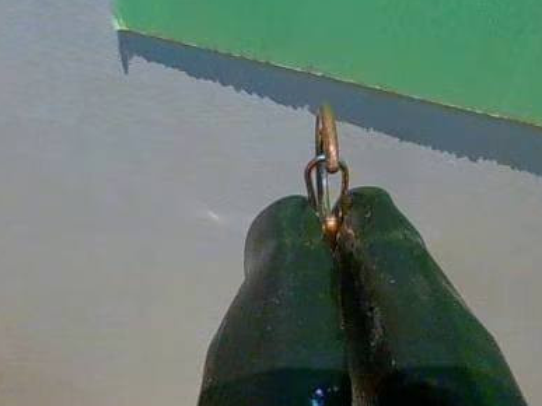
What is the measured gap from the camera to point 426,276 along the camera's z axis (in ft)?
0.231

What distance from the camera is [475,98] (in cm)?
23.6

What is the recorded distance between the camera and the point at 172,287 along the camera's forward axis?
38.8 centimetres

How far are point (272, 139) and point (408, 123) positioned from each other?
6.6 cm

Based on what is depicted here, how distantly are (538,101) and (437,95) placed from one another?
4.0 cm

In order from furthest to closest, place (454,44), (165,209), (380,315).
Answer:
(165,209) → (454,44) → (380,315)

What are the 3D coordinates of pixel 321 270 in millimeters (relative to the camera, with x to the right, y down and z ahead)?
(6, 9, 73)

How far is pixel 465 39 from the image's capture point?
220 mm

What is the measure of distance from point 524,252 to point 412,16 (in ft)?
0.483

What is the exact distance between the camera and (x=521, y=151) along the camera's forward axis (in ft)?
0.829

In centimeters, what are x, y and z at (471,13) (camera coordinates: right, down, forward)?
(7.6, -7.2, 21.2)

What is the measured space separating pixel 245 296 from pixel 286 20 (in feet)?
0.593

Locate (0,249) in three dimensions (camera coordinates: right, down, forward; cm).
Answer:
(-18.6, 3.2, 40.1)

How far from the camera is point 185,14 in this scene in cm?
23.9

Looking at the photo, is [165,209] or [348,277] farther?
[165,209]

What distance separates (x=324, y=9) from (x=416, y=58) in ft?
0.138

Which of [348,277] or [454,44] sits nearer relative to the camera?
[348,277]

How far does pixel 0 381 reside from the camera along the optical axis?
56.5 cm

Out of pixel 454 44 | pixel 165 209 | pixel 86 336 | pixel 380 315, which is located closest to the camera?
pixel 380 315

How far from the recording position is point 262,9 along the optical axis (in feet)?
0.753

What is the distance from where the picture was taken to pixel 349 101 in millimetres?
253

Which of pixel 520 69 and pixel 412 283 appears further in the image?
pixel 520 69

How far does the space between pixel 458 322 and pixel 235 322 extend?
25 millimetres
